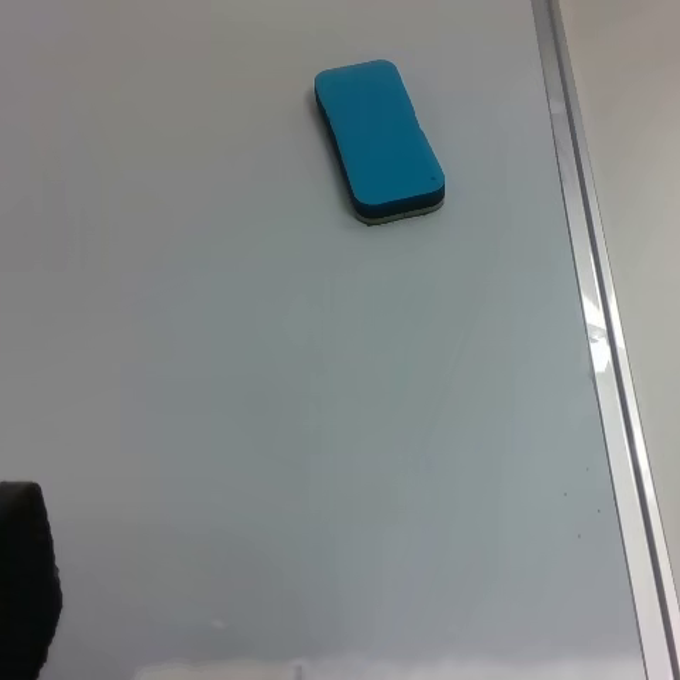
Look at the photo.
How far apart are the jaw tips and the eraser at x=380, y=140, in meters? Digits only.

0.399

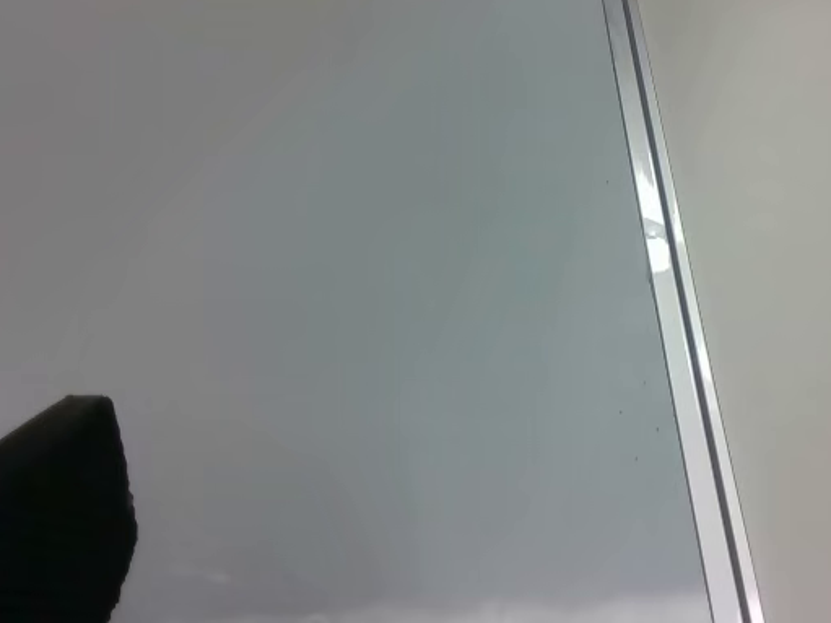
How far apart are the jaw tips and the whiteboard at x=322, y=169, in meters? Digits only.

0.374

